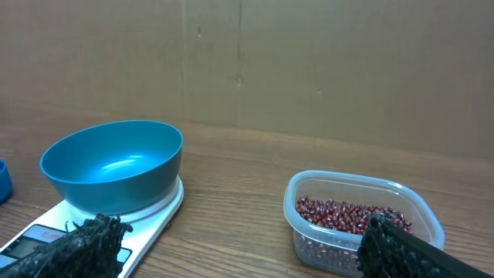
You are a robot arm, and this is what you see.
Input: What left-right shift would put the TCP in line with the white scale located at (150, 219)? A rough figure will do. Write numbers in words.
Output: Twelve centimetres to the left.
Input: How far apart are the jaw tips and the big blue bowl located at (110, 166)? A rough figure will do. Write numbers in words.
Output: Thirty-six centimetres.
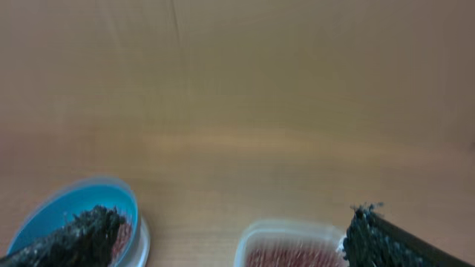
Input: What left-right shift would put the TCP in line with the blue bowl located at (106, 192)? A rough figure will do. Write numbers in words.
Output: Twenty-two centimetres to the left.
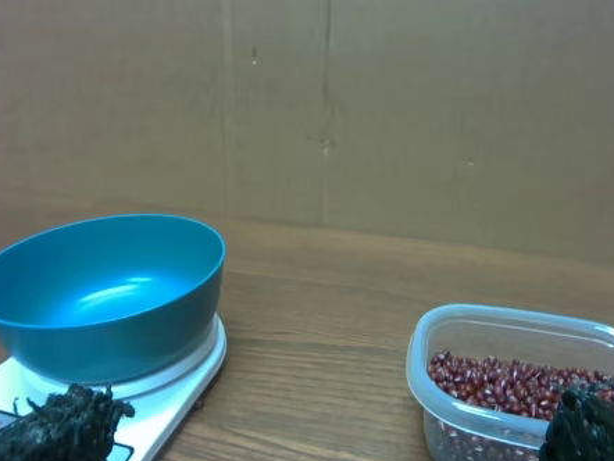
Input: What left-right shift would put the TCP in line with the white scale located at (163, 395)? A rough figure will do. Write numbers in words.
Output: Twelve centimetres to the left.
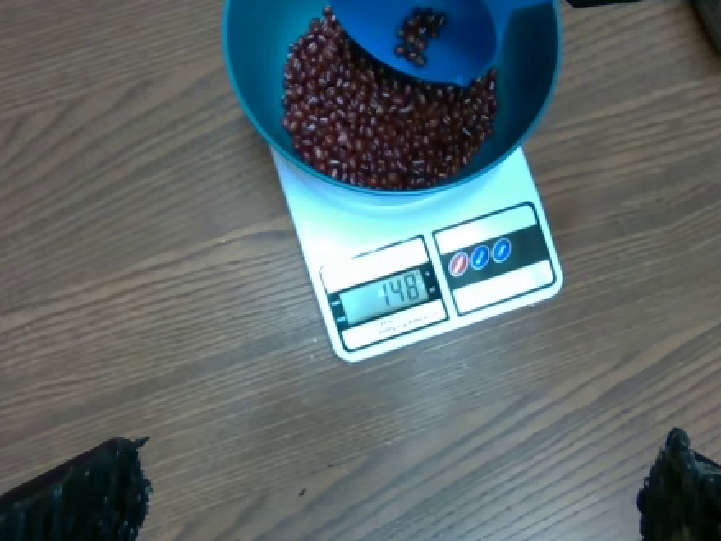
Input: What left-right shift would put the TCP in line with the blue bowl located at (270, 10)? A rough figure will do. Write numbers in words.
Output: Seven centimetres to the left.
